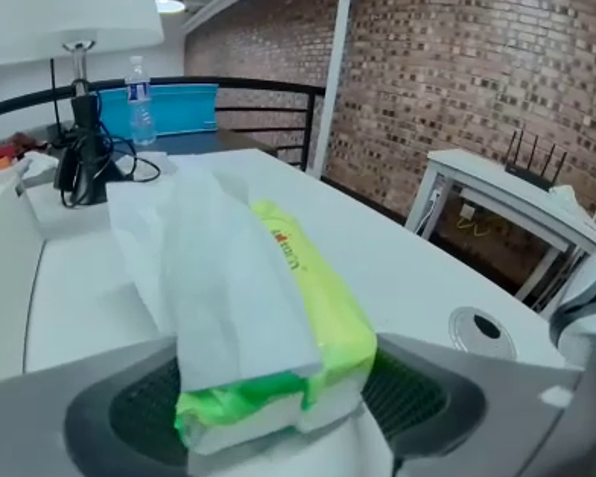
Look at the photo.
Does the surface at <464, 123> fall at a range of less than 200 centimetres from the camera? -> Yes.
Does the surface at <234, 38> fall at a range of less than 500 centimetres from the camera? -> Yes.
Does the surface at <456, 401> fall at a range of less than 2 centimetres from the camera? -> No.
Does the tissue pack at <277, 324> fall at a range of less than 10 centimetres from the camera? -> Yes.
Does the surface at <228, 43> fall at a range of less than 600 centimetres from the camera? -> Yes.
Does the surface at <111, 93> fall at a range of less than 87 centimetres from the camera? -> Yes.
